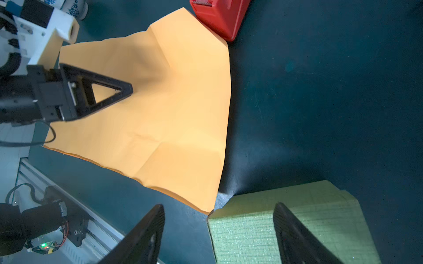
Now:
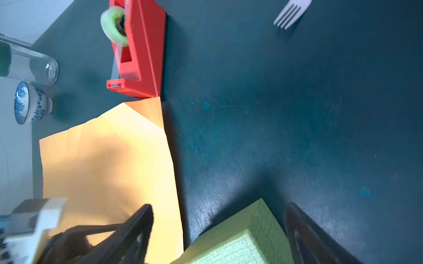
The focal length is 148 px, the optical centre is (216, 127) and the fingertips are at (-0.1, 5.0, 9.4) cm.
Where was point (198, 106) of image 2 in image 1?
[279, 63]
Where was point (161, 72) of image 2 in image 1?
[245, 11]
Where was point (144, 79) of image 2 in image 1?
[232, 9]
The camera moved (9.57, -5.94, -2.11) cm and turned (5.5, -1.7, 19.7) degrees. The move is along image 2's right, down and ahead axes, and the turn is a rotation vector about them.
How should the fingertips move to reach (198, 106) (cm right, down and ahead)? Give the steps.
Same point in image 1: (279, 63)
Lens distortion: small
Without the rotation = (279, 63) rotated by (-5.5, 1.7, -19.7) degrees = (259, 61)
Shift in x = 259 − 198 = 61 px
Pixels from centre = 259 − 216 = 43 px
Depth = (focal length × move right − pixels from centre × move ahead) ÷ shift = (148 × 9.57 − 43 × (-2.11)) ÷ 61 = (1416.36 − (-90.73)) ÷ 61 = 1507.09 ÷ 61 = 24.7 cm
Right of the camera ≈ -3.0 cm
Down from the camera ≈ -3.3 cm
From the fingertips = (right, down, depth) − fingertips = (-3.0, -3.3, 24.7) − (-0.1, 5.0, 9.4) = (-2.9, -8.3, 15.3) cm
Between the fingers? no
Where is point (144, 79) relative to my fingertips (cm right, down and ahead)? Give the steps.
Same point in image 1: (232, 9)
Lens distortion: small
Without the rotation = (232, 9) rotated by (-5.5, 1.7, -19.7) degrees = (199, 31)
Shift in x = 199 − 144 = 55 px
Pixels from centre = 199 − 216 = -17 px
Depth = (focal length × move right − pixels from centre × move ahead) ÷ shift = (148 × 9.57 − (-17) × (-2.11)) ÷ 55 = (1416.36 − 35.87) ÷ 55 = 1380.49 ÷ 55 = 25.1 cm
Right of the camera ≈ -12.3 cm
Down from the camera ≈ -7.6 cm
From the fingertips = (right, down, depth) − fingertips = (-12.3, -7.6, 25.1) − (-0.1, 5.0, 9.4) = (-12.2, -12.6, 15.7) cm
Between the fingers? no
